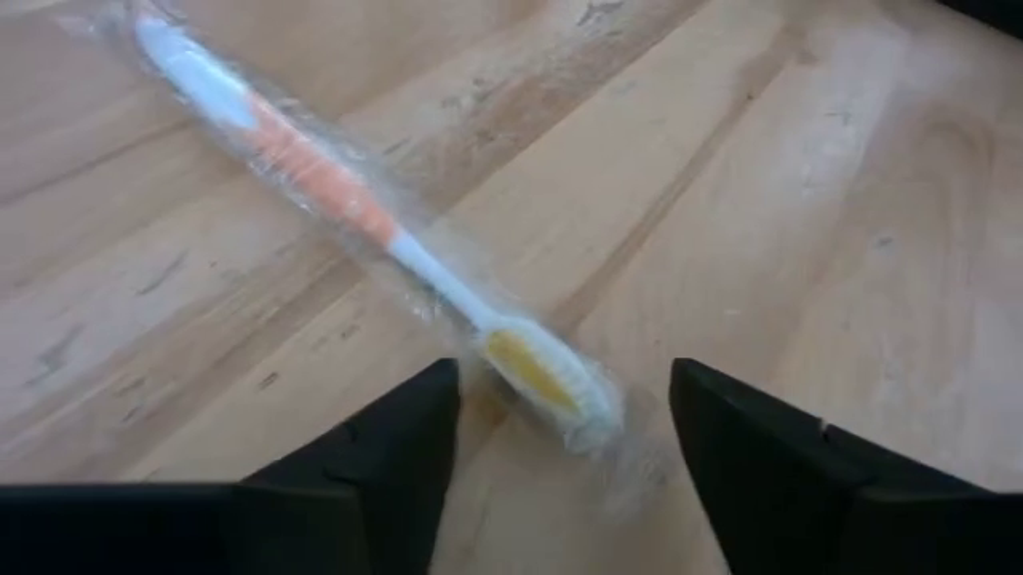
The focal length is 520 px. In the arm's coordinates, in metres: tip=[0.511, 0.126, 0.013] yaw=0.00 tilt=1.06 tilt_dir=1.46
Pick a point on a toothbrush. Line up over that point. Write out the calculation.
Toothbrush: at (566, 388)
Where the gripper would land: (563, 378)
Error right in the picture ≈ -0.002 m
Error up in the picture ≈ -0.008 m
Picture right, in the arm's axes = (cos(yaw), sin(yaw)) = (cos(0.00), sin(0.00)) = (1.000, 0.000)
Picture up, in the arm's axes = (-sin(yaw), cos(yaw)) = (0.000, 1.000)
Move = error right * picture right + error up * picture up = -0.002 * (1.000, 0.000) + (-0.008) * (0.000, 1.000) = (-0.002, -0.008) m
New position = tip + move = (0.511, 0.126) + (-0.002, -0.008) = (0.509, 0.118) m
Distance to move = sqrt((-0.002)^2 + (-0.008)^2) = 0.008 m
Lined up already (within 0.02 m)? 0.008 < 0.02, so yes
